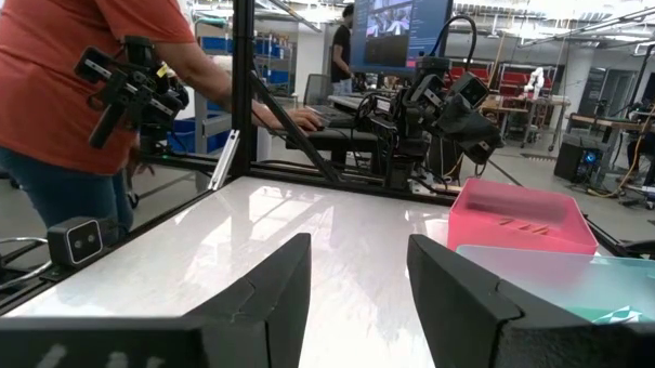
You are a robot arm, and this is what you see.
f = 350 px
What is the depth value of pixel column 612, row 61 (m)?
4.553 metres
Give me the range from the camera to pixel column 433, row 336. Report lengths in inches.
3.4 inches
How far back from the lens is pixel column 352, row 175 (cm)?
88.8 centimetres
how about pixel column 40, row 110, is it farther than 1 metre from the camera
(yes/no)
no
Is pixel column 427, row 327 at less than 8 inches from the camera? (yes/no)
yes
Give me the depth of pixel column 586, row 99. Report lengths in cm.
466.8 centimetres
